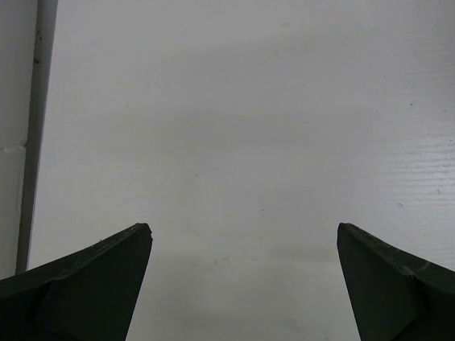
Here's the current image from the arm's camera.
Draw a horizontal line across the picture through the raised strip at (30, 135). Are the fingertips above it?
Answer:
No.
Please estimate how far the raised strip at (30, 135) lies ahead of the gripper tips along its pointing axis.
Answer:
About 23.7 cm along the axis.
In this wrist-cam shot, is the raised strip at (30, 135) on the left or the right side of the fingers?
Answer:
My answer: left.
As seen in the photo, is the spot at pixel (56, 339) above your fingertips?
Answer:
No.
